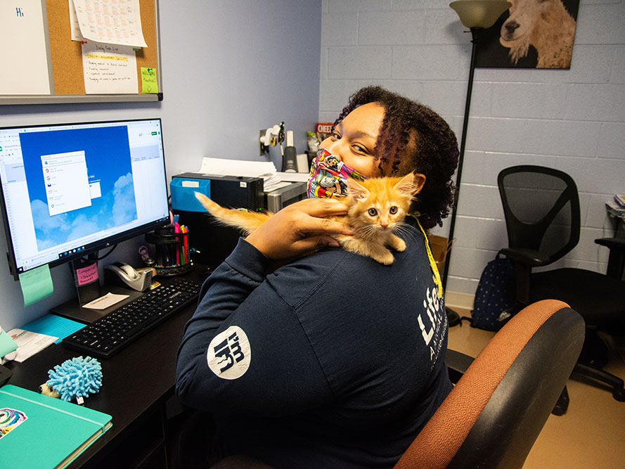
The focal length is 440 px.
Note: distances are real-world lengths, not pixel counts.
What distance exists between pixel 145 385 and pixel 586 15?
3051 millimetres

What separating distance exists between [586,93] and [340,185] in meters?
2.47

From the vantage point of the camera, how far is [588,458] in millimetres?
1986

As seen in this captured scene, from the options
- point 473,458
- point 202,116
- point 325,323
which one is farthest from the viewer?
point 202,116

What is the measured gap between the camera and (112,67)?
1.51m

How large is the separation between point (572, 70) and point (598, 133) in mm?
419

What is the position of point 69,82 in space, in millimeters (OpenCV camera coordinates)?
(-758, -473, 1365)

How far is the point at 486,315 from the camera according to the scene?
2.97 m

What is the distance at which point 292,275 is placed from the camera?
0.79 m

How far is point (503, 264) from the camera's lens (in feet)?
9.57

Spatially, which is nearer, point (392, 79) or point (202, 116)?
point (202, 116)

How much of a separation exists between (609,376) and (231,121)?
2.41m

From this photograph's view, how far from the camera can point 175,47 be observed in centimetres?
181

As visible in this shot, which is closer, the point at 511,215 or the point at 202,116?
the point at 202,116

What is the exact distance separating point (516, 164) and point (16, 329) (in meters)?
2.87

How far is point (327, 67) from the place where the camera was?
323 cm

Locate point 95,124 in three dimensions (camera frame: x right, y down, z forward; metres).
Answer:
(-0.64, -0.32, 1.29)

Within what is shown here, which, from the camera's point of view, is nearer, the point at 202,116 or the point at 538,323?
the point at 538,323

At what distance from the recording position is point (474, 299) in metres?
3.07

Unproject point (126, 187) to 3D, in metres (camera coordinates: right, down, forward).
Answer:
(-0.61, -0.15, 1.44)

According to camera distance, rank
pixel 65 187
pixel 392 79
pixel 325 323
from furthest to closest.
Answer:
pixel 392 79 → pixel 65 187 → pixel 325 323

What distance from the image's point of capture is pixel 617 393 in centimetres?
236

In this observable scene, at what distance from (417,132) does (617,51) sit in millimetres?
2423
